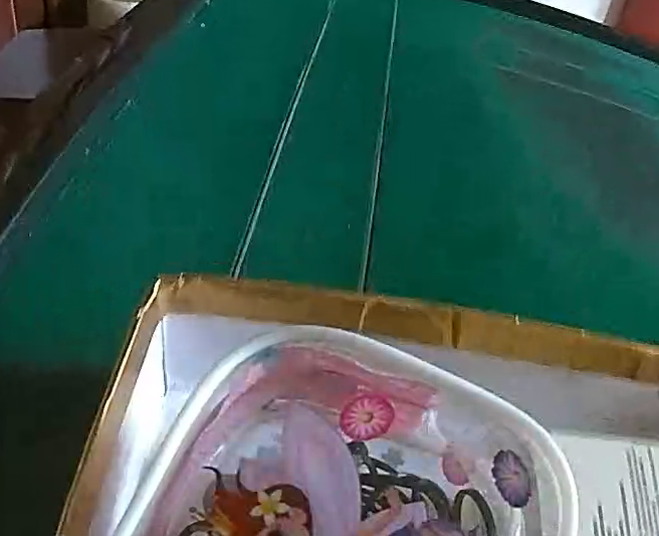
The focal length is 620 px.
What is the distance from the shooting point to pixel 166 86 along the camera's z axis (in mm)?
304

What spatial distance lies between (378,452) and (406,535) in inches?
0.59

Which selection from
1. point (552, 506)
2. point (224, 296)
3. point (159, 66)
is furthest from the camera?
point (159, 66)

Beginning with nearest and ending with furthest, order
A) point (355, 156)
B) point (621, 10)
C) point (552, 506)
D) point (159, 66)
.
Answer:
1. point (552, 506)
2. point (355, 156)
3. point (159, 66)
4. point (621, 10)

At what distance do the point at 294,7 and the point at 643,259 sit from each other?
0.280 m

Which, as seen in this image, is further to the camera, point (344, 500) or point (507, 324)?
point (507, 324)

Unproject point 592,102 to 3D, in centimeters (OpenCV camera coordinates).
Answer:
(17.3, -11.5, 37.6)

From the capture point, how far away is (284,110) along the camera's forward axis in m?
0.302

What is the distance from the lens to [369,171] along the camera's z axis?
0.274m

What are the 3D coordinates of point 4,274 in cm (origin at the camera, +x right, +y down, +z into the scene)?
(-11.6, -0.2, 20.1)

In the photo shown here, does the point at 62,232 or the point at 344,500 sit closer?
the point at 344,500

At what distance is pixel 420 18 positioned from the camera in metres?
0.423

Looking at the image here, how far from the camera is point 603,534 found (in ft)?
0.382

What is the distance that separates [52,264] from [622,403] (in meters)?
0.196

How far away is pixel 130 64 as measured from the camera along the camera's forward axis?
1.022ft

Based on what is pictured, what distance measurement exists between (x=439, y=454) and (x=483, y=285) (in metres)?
0.142

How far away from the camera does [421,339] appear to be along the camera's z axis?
0.534 ft

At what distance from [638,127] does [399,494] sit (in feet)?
1.171

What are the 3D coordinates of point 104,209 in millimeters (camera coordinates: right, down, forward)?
(-87, -25, 232)

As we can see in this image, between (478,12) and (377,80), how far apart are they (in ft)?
0.596

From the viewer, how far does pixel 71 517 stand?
11.0 cm

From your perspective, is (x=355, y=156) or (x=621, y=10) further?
(x=621, y=10)

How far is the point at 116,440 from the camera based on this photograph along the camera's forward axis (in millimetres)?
125
